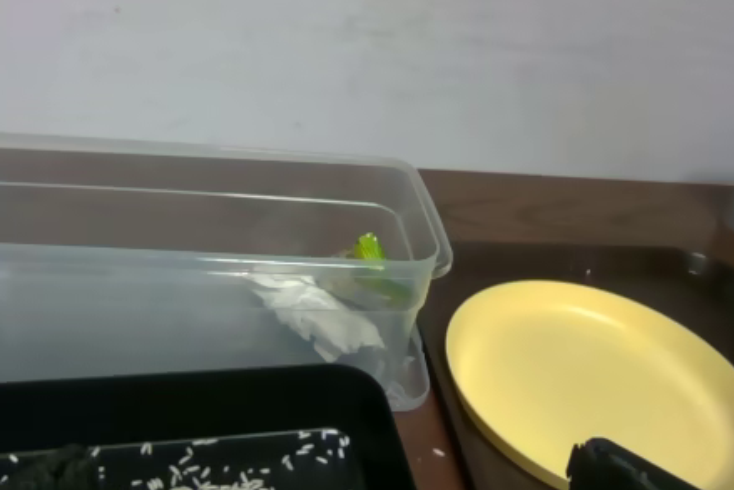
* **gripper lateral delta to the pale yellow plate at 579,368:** right 16 centimetres
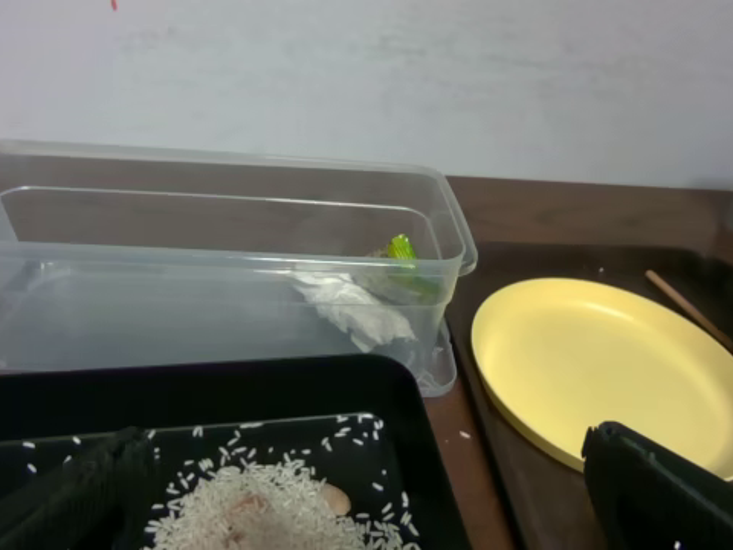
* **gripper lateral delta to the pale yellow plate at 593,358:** right 16 centimetres
